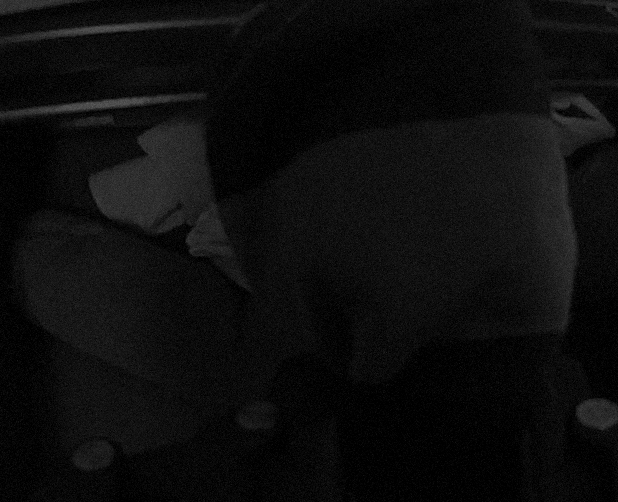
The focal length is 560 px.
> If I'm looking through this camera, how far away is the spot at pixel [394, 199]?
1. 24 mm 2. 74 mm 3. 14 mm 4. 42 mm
2
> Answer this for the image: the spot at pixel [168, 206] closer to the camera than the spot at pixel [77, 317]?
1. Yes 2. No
2
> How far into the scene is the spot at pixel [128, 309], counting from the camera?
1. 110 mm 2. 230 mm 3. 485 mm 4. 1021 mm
2
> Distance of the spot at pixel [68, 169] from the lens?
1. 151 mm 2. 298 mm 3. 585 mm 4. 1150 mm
2
